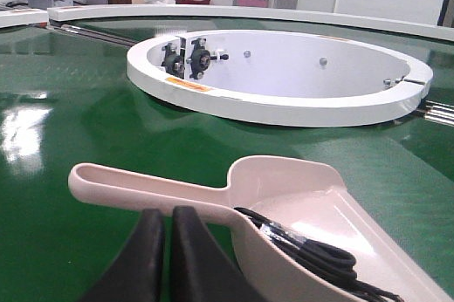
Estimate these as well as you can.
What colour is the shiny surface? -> Dark green.
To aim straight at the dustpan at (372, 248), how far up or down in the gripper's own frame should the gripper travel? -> Down by 6.6 in
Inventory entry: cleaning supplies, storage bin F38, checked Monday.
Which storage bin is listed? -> F38
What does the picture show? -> A pale dustpan-like scoop holding a black item lies on a shiny green surface, with a round white-rimmed structure behind it and dark gripper fingers at the bottom edge.
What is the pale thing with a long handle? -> It looks like a dustpan or scoop.
